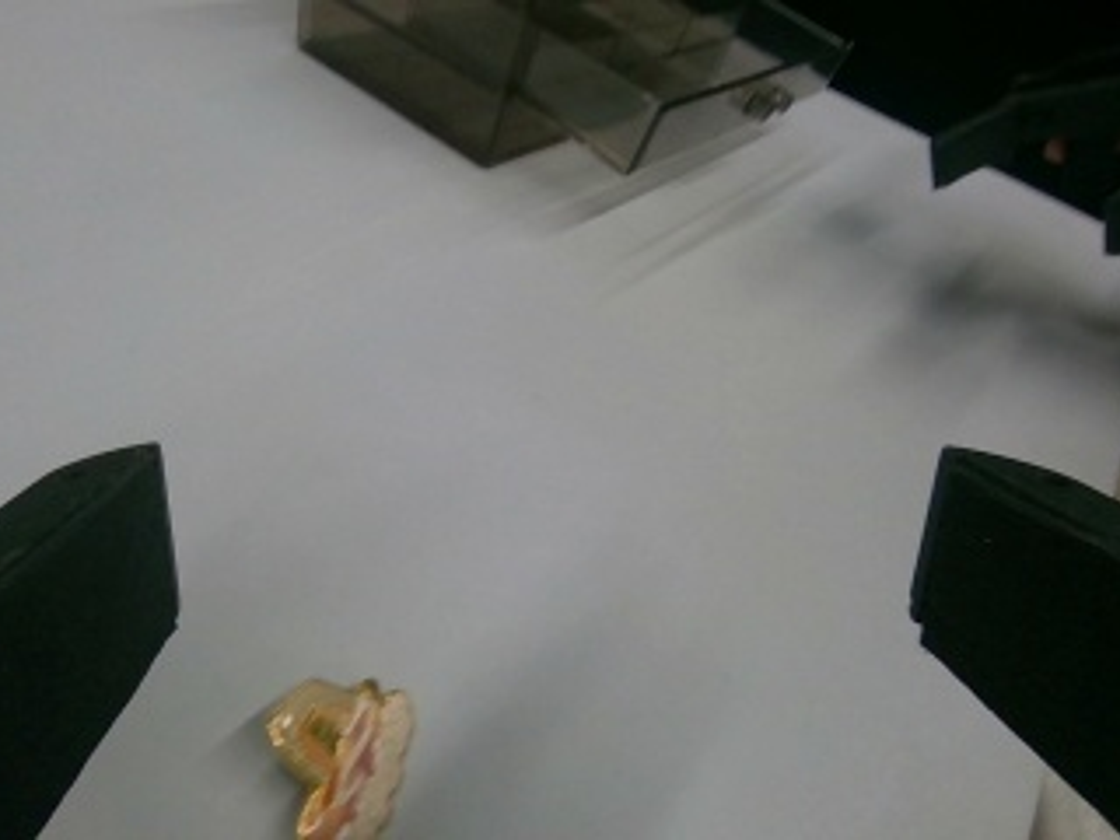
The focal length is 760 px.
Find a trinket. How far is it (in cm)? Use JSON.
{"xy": [348, 757], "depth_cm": 15.6}
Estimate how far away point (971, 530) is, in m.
0.08
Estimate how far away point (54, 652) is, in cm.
6.8
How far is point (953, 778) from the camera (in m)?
0.20
